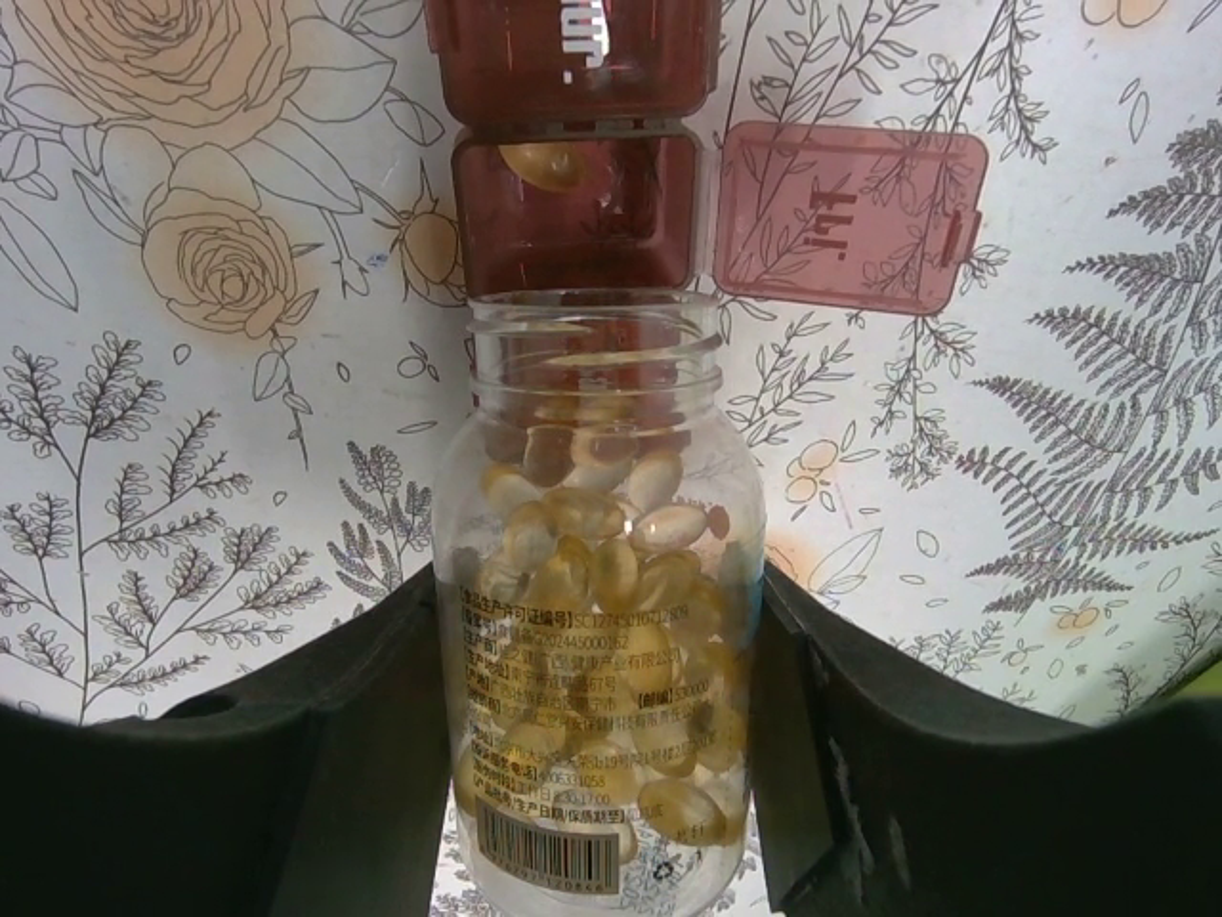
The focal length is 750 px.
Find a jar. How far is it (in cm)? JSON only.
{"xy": [600, 495], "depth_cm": 9.9}
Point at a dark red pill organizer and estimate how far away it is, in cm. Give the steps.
Pixel: (587, 190)
Endpoints: (456, 141), (987, 165)
Apparent size = √((987 - 456)² + (165 - 141)²) = 532 px
Physical size ≈ 7.8 cm
Distance from the camera = focal length · physical size / apparent size = 750 · 7.8 / 532 = 11.0 cm
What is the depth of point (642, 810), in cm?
10.3
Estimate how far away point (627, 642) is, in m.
0.099
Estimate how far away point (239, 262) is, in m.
0.135
